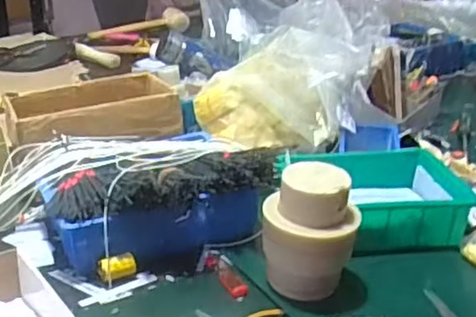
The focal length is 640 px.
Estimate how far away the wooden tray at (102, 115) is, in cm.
107.6
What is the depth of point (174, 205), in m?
0.821
